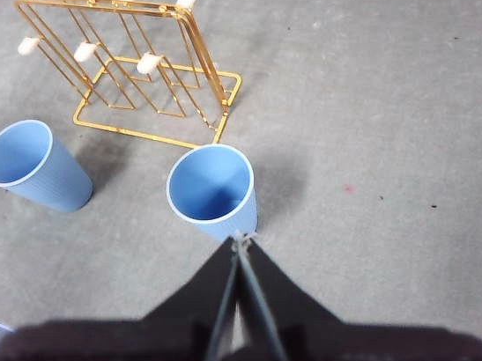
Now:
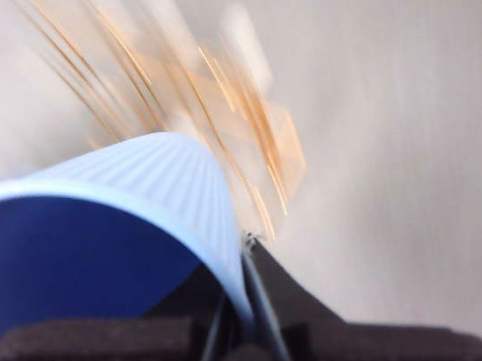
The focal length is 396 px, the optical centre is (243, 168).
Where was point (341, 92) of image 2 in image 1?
[265, 34]
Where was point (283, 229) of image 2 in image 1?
[229, 143]
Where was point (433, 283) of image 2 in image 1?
[352, 158]
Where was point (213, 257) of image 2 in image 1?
moved
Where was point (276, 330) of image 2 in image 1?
on the gripper
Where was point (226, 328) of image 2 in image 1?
on the gripper
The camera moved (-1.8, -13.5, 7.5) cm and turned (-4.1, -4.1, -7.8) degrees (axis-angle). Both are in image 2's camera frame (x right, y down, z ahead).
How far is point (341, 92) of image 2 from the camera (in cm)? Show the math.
In image 1: (265, 34)
Lens distortion: small
Without the rotation = (265, 34) rotated by (4.1, 4.1, 7.8) degrees = (315, 7)
Parallax in y = 7 - 92 = -85 px
Pixels from centre = 7 - 168 = -161 px
Depth = (focal length * move down - pixels from centre * move ahead) / parallax = (396 * (-13.5) - (-161) * 7.5) / (-85) = (-5346 - (-1207.5)) / (-85) = -4138.5 / (-85) = 48.7 cm
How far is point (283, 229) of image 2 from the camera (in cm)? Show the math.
In image 1: (229, 143)
Lens distortion: small
Without the rotation = (229, 143) rotated by (4.1, 4.1, 7.8) degrees = (263, 115)
Parallax in y = 115 - 229 = -114 px
Pixels from centre = 115 - 168 = -53 px
Depth = (focal length * move down - pixels from centre * move ahead) / parallax = (396 * (-13.5) - (-53) * 7.5) / (-114) = (-5346 - (-397.5)) / (-114) = -4948.5 / (-114) = 43.4 cm
